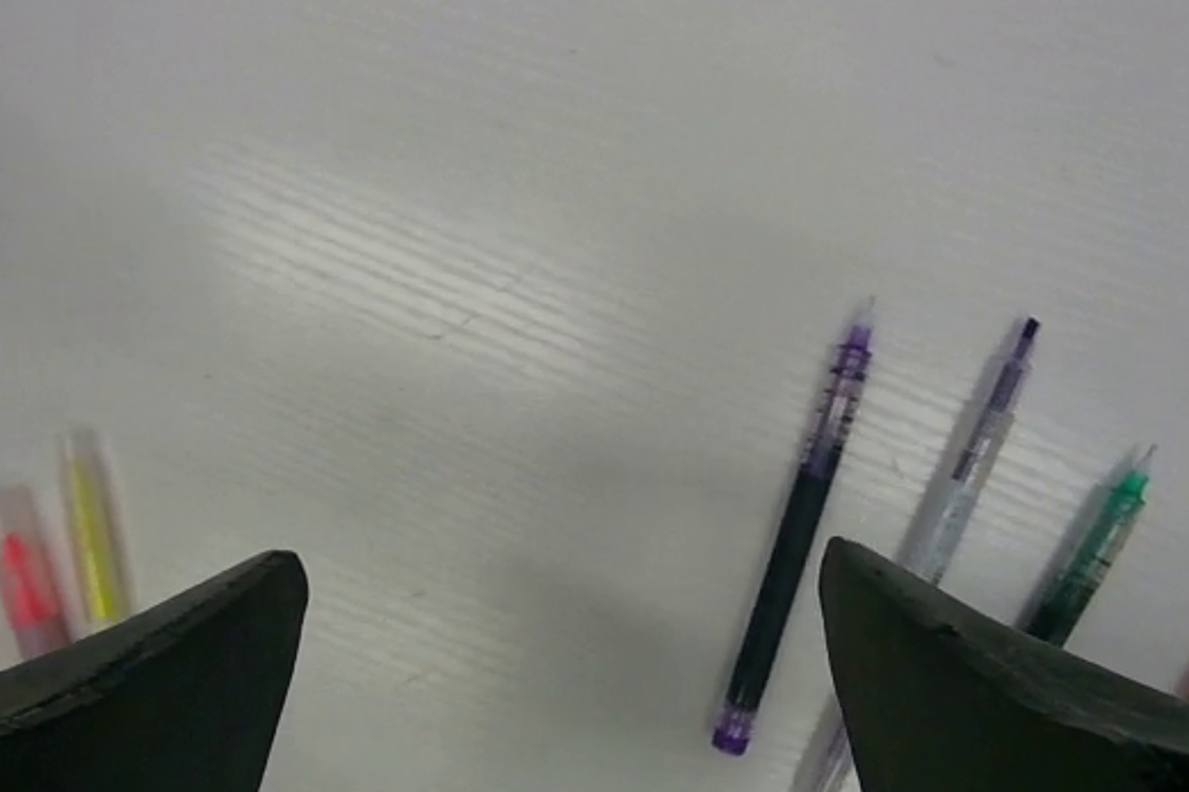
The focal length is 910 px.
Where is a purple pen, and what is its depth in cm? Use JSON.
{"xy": [847, 375], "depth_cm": 22.7}
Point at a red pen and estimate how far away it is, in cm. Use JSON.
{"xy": [5, 512], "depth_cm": 25.5}
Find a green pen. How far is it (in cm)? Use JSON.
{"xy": [1092, 562], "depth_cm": 22.2}
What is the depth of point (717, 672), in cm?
23.7
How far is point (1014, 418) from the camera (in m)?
0.226
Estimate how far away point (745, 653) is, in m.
0.231
